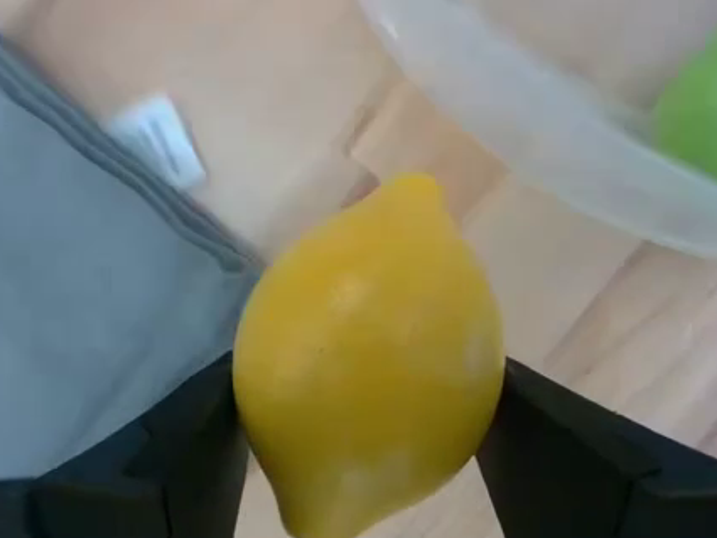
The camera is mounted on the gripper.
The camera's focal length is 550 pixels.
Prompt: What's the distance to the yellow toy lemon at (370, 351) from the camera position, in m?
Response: 0.074 meters

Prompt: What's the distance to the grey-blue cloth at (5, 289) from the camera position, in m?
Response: 0.144 meters

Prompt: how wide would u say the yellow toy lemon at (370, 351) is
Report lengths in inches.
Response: 1.6 inches

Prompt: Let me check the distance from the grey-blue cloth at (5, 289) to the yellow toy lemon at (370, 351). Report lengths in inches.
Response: 4.4 inches

